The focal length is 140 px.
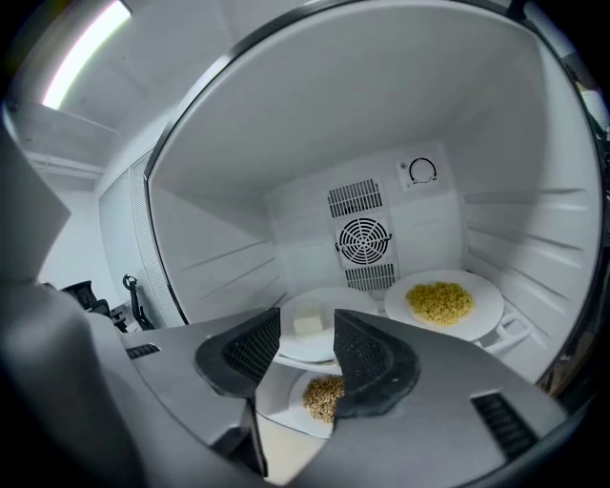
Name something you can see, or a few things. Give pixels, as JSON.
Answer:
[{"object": "white plate", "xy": [489, 308]}]

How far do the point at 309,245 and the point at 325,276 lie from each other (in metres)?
0.069

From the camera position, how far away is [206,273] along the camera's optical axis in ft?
0.506

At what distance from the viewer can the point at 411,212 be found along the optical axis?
0.194 m

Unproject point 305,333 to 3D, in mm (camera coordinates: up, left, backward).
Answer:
(-112, 2, -158)

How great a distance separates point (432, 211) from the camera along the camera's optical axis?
0.180 metres

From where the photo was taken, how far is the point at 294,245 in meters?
0.278

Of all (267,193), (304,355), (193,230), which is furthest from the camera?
(267,193)

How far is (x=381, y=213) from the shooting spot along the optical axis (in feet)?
0.690

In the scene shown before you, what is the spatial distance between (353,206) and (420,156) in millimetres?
134

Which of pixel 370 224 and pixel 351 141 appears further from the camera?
pixel 370 224

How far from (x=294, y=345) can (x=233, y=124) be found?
21.8 cm

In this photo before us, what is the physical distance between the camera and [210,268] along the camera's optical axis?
0.160m

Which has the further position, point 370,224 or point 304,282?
point 304,282

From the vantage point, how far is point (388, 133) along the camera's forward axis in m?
0.135

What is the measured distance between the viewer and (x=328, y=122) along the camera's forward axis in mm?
104

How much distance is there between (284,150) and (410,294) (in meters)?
0.239

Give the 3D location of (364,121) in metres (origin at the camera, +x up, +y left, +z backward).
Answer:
(0.114, -0.054, -0.108)
